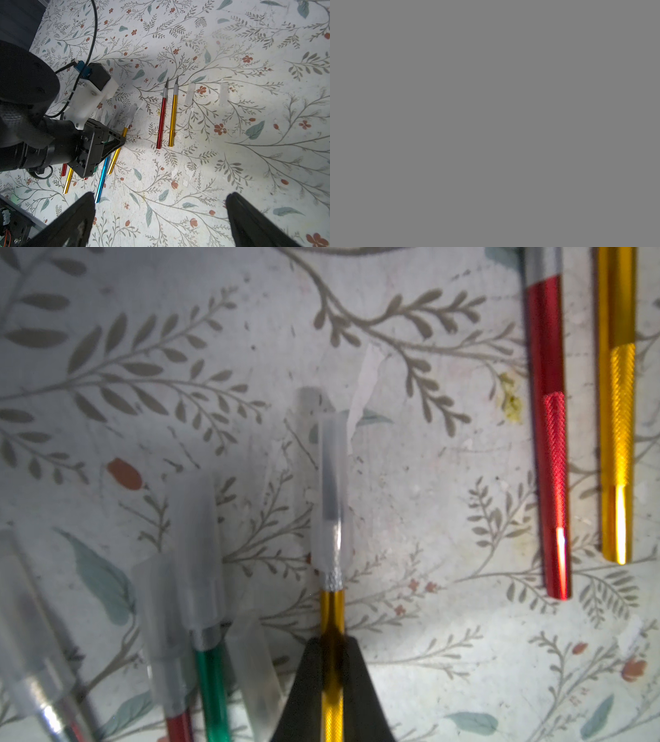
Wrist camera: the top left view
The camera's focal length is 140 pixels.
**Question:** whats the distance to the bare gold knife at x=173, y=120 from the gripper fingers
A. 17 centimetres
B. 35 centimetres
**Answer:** A

